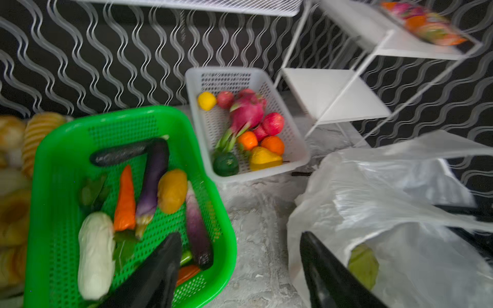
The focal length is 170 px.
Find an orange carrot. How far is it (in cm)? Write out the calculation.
Pixel: (125, 199)
Endpoints: (124, 169), (124, 229)
Apparent span = 229 − 169 = 60 px
Physical span ≈ 12.0 cm
Depth = focal length × physical span ÷ apparent span = 170 × 12.0 ÷ 60 = 34.0 cm
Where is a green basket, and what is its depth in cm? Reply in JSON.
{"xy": [134, 114], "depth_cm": 38.7}
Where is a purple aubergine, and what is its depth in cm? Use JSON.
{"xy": [153, 181], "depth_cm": 36.8}
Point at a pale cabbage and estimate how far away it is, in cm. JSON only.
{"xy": [94, 253], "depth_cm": 28.1}
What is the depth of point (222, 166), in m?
0.405
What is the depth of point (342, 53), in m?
0.713
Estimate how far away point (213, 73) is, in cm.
52.6
